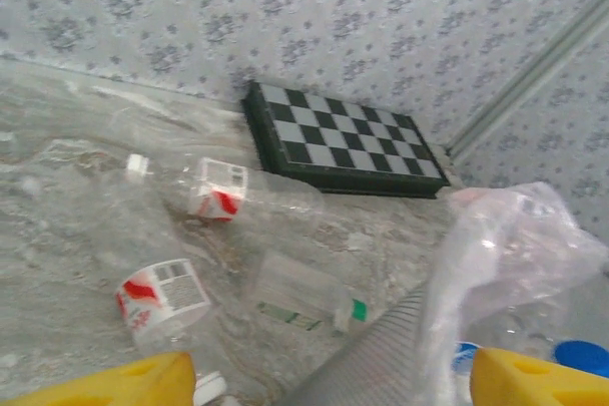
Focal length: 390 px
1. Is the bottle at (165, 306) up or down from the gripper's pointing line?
down
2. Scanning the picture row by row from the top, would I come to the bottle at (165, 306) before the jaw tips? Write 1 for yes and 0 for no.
1
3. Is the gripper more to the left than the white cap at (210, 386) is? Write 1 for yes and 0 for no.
0
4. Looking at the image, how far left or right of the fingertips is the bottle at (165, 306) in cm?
left by 13.4 cm
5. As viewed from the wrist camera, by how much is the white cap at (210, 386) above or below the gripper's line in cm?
down by 18.8 cm
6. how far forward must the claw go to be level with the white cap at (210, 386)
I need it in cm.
16.3 cm
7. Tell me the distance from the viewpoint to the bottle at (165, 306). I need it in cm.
31.9 cm
